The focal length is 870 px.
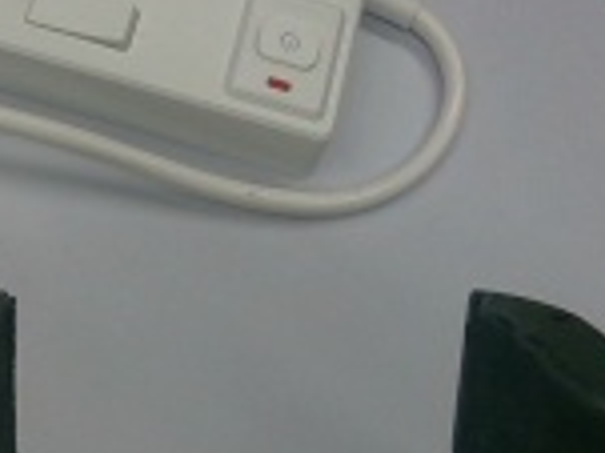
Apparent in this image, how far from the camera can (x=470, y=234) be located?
0.904 ft

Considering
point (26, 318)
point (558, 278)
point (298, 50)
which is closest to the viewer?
point (26, 318)

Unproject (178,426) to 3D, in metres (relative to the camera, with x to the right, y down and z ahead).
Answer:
(-0.034, 0.054, 0.231)

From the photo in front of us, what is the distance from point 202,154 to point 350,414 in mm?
87

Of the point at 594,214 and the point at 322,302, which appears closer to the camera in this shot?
the point at 322,302

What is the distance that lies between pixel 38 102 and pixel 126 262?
5.6 centimetres

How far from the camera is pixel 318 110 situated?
24.8cm

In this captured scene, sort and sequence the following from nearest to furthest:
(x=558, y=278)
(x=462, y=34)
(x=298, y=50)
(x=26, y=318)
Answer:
(x=26, y=318) → (x=298, y=50) → (x=558, y=278) → (x=462, y=34)

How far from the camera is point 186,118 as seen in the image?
24.8cm

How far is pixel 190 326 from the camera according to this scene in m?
0.242

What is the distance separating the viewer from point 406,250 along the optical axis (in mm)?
268

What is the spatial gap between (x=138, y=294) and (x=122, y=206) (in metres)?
0.027

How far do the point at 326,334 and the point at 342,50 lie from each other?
0.081 meters

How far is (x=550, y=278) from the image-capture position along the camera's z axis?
27.7 cm

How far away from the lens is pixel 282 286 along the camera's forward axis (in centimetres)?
25.4

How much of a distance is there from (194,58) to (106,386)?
9.4 cm

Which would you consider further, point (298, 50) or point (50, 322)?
point (298, 50)

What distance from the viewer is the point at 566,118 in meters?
0.299

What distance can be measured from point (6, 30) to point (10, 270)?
2.60 inches

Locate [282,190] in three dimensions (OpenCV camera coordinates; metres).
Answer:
(-0.007, -0.010, 0.256)

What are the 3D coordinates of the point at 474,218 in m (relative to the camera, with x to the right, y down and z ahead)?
(0.051, -0.002, 0.278)

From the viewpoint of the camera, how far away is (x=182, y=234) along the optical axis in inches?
9.89

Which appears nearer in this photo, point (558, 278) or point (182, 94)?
point (182, 94)
